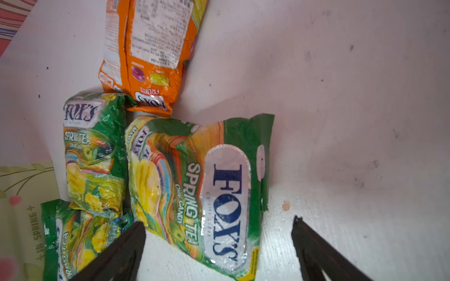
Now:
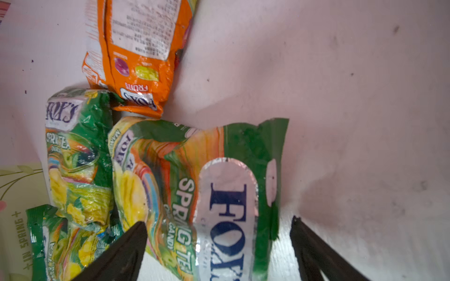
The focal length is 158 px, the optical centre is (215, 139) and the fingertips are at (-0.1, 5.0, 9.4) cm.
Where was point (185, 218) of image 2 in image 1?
[194, 194]
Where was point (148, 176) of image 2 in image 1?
[163, 162]
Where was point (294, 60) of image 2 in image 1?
[279, 69]
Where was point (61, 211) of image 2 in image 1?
[78, 201]
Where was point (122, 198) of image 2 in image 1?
[137, 184]
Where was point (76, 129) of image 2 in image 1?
[97, 126]
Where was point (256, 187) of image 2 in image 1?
[249, 167]
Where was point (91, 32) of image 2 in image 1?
[110, 45]
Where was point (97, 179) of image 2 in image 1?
[113, 170]
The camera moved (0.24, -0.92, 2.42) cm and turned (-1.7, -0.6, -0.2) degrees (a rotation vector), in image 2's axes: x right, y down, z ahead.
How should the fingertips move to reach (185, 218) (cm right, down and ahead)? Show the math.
Match in image 1: (194, 194)
Lens distortion: small
With the camera's turn undone = (194, 194) rotated by (1.7, 0.6, 0.2) degrees = (196, 189)
Shift in y = 189 - 218 = -29 px
Pixels from centre = 189 - 139 = 50 px
Depth = (focal length * move down - pixels from centre * move ahead) / shift = (158 * (-0.92) - 50 * 2.42) / (-29) = (-145.36 - 121) / (-29) = -266.36 / (-29) = 9.2 cm
Right of the camera ~ -1.7 cm
Down from the camera ~ 4.3 cm
Offset = (right, down, depth) - fingertips = (-1.7, 4.3, 9.2) - (-0.1, 5.0, 9.4) = (-1.6, -0.7, -0.2) cm
Is that point where the fingertips would close? yes
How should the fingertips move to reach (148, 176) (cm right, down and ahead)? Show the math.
Match in image 1: (163, 162)
Lens distortion: small
With the camera's turn undone = (163, 162) rotated by (1.7, 0.6, 0.2) degrees = (165, 157)
Shift in y = 157 - 176 = -19 px
Pixels from centre = 157 - 139 = 18 px
Depth = (focal length * move down - pixels from centre * move ahead) / shift = (158 * (-0.92) - 18 * 2.42) / (-19) = (-145.36 - 43.56) / (-19) = -188.92 / (-19) = 9.9 cm
Right of the camera = (x - centre x) * depth / focal length = (148 - 215) * 9.9 / 158 = -4.2 cm
Down from the camera = (y - centre y) * depth / focal length = (176 - 139) * 9.9 / 158 = 2.3 cm
Offset = (right, down, depth) - fingertips = (-4.2, 2.3, 9.9) - (-0.1, 5.0, 9.4) = (-4.1, -2.7, 0.5) cm
Is that point where the fingertips would close? no
